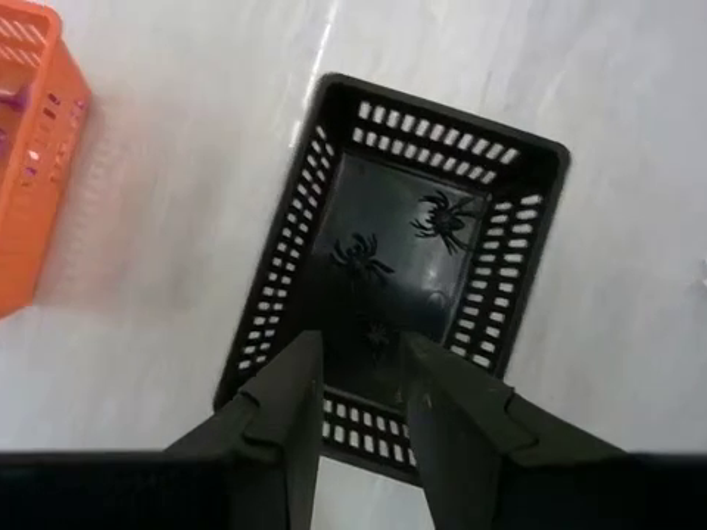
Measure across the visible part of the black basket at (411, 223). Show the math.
True size: about 15.3 cm
Opposite edges: (336, 457), (448, 110)
Size in pixels = sqrt((448 - 336)^2 + (457 - 110)^2) = 365 px
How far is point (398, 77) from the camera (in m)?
0.257
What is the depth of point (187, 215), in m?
0.257
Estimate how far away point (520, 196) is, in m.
0.221
